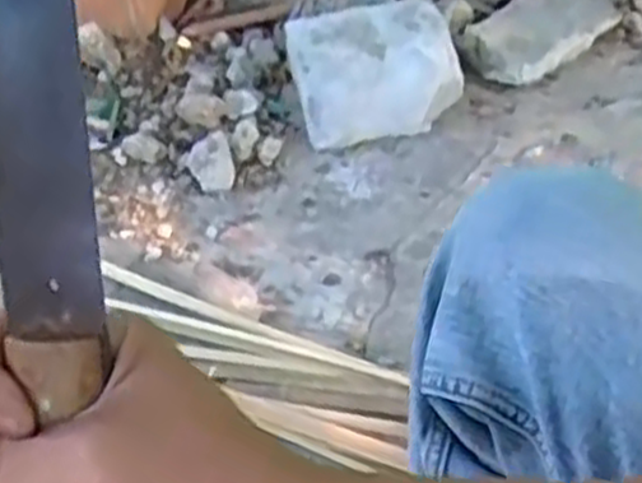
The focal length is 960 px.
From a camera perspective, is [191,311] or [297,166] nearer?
[191,311]

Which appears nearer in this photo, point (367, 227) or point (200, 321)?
point (200, 321)

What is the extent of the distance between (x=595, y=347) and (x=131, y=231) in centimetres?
89.9

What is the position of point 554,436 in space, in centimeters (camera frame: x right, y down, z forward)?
(10.2, 8.5, 41.7)

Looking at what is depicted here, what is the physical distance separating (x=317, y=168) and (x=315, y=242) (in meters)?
0.174

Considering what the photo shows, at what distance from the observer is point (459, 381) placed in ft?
1.430

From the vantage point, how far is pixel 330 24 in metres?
1.394

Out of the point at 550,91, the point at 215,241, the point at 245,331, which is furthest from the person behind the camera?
the point at 550,91

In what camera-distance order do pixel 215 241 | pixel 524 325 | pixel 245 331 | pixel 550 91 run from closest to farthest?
1. pixel 524 325
2. pixel 245 331
3. pixel 215 241
4. pixel 550 91

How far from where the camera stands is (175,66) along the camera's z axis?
4.809 ft

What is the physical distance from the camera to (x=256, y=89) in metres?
1.417

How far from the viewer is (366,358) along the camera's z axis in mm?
1032

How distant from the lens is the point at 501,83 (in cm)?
139.8

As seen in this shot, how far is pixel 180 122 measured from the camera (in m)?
1.372

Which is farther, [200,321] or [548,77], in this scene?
[548,77]

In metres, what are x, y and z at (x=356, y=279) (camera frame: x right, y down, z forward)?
(0.042, 0.045, 1.146)

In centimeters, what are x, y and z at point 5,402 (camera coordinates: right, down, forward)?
(-8.7, 4.4, 27.0)

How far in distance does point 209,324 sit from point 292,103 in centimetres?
47.6

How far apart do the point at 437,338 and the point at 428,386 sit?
0.074 feet

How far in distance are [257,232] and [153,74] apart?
37.3 centimetres

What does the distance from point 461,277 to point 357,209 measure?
81.4cm

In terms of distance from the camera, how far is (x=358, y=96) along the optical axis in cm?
126.5

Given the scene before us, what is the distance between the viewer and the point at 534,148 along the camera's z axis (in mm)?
1307
